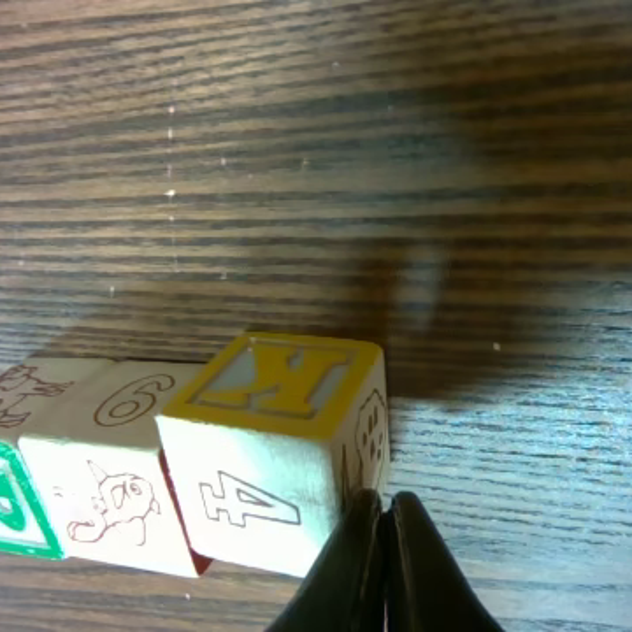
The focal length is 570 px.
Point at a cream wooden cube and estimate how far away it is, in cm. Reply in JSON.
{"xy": [272, 429], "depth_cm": 8.5}
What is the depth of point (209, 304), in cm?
11.4
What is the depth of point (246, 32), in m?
0.089
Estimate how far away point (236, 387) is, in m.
0.095
